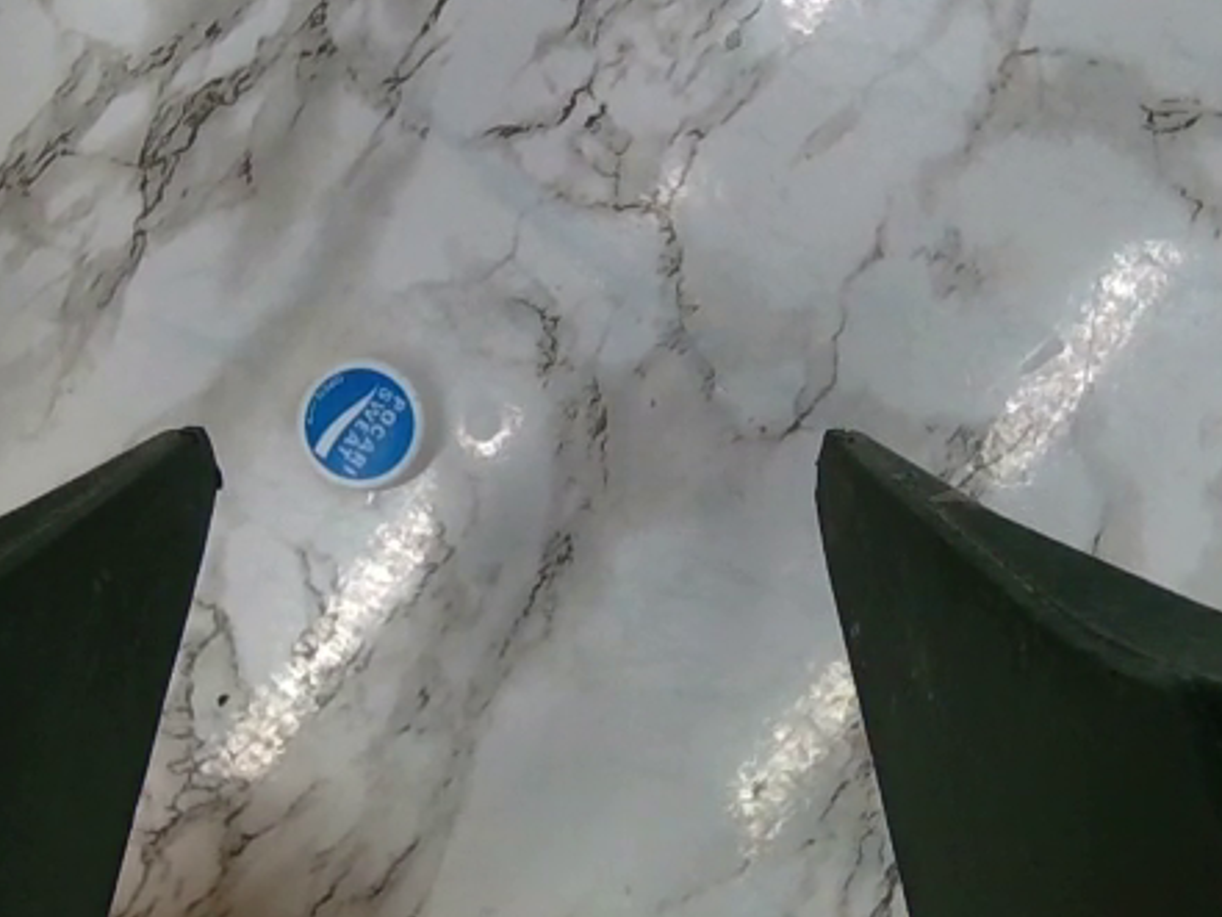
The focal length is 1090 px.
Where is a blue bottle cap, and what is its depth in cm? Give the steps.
Pixel: (361, 419)
Opposite edges: (361, 361), (361, 488)
Apparent span = 488 - 361 = 127 px
True span ≈ 2.8 cm
Depth = focal length · true span / apparent span = 1090 · 2.8 / 127 = 24.0 cm
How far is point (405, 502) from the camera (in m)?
0.251
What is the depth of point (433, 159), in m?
0.260
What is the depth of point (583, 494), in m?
0.249
